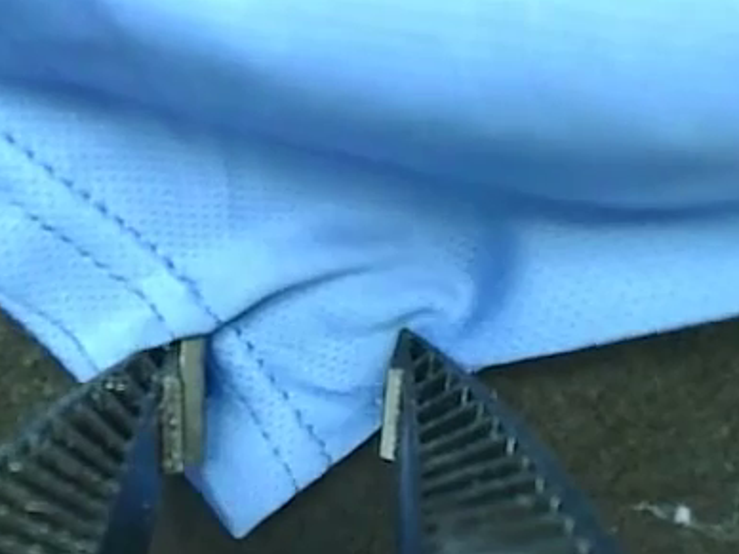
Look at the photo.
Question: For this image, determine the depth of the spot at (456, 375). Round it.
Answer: Around 11 centimetres

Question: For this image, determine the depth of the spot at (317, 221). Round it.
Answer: Around 11 centimetres

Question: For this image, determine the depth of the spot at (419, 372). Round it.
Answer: Around 11 centimetres

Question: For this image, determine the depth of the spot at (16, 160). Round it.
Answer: Around 11 centimetres

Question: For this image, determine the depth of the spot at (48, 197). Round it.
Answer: Around 11 centimetres

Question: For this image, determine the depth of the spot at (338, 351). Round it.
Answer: Around 12 centimetres

